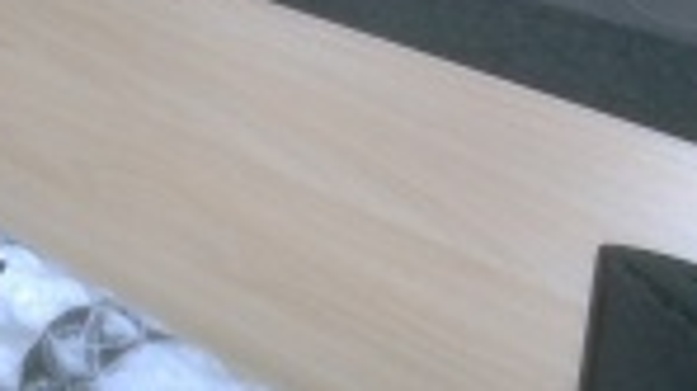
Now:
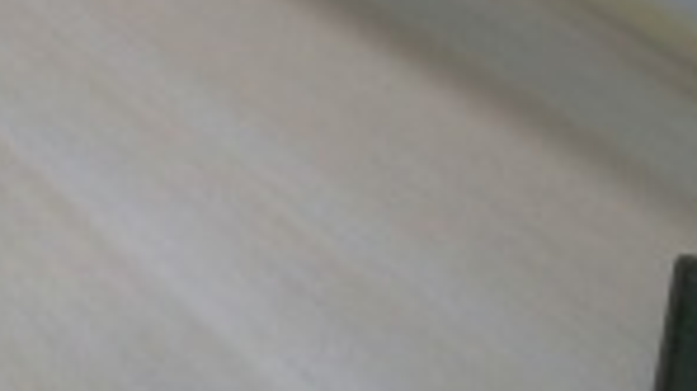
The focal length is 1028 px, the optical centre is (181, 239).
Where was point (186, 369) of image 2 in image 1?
out of view
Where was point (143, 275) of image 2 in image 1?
out of view
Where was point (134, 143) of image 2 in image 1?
out of view
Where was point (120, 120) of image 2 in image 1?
out of view
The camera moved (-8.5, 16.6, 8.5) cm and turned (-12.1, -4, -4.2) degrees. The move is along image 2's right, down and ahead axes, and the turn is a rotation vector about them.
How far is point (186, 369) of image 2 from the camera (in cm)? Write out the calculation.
Match in image 1: out of view, so can't triangulate
Depth by eye ≈ 17.8 cm
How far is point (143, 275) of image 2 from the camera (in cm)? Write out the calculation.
Match in image 1: out of view, so can't triangulate
Depth by eye ≈ 19.0 cm
